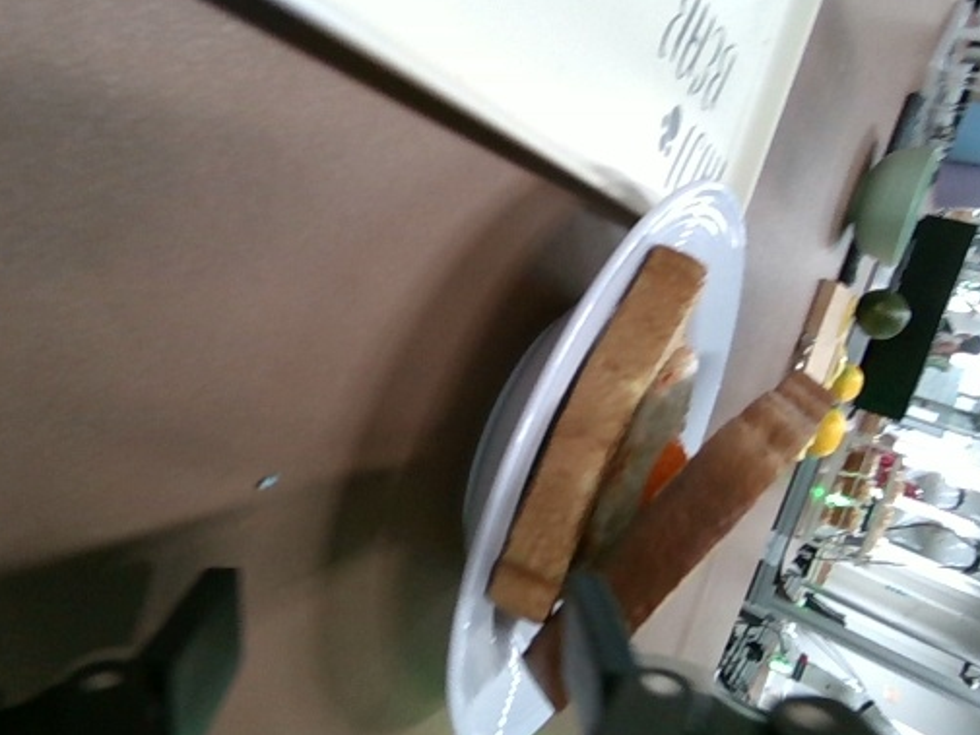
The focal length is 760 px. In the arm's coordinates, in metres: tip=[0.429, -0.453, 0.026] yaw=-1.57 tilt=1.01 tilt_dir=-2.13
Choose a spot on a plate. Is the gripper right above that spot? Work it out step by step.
Plate: at (497, 708)
Spot straight below the gripper: (290, 557)
Error right in the image ≈ 0.049 m
Error up in the image ≈ -0.097 m
Image right, in the arm's axes = (cos(yaw), sin(yaw)) = (cos(-1.57), sin(-1.57)) = (0.001, -1.000)
Image up, in the arm's axes = (-sin(yaw), cos(yaw)) = (1.000, 0.001)
Move = error right · image right + error up · image up = 0.049 · (0.001, -1.000) + (-0.097) · (1.000, 0.001) = (-0.097, -0.049) m
New position = tip + move = (0.429, -0.453) + (-0.097, -0.049) = (0.332, -0.502) m
Distance to move = √((-0.097)² + (-0.049)²) = 0.109 m
Lined up (within 0.02 m)? 0.109 ≥ 0.02, so no
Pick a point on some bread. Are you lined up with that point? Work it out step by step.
Bread: at (645, 330)
Spot straight below the gripper: (290, 557)
Error right in the image ≈ 0.106 m
Error up in the image ≈ 0.026 m
Image right, in the arm's axes = (cos(yaw), sin(yaw)) = (cos(-1.57), sin(-1.57)) = (0.001, -1.000)
Image up, in the arm's axes = (-sin(yaw), cos(yaw)) = (1.000, 0.001)
Move = error right · image right + error up · image up = 0.106 · (0.001, -1.000) + 0.026 · (1.000, 0.001) = (0.026, -0.106) m
New position = tip + move = (0.429, -0.453) + (0.026, -0.106) = (0.455, -0.559) m
Distance to move = √(0.026² + (-0.106)²) = 0.109 m
Lined up (within 0.02 m)? 0.109 ≥ 0.02, so no
